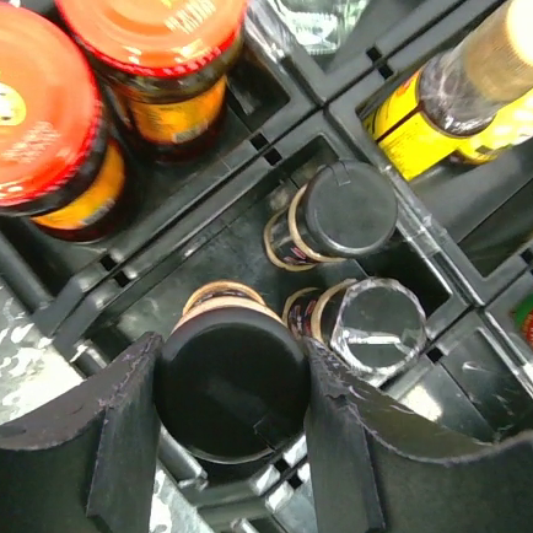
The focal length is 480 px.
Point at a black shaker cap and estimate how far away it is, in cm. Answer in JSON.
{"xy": [232, 377], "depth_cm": 12.1}
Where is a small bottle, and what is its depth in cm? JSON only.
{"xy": [342, 215], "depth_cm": 19.4}
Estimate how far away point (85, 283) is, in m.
0.213
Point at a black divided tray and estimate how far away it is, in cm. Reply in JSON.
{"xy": [494, 215], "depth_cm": 30.8}
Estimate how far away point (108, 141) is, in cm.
18.1
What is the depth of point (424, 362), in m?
0.227
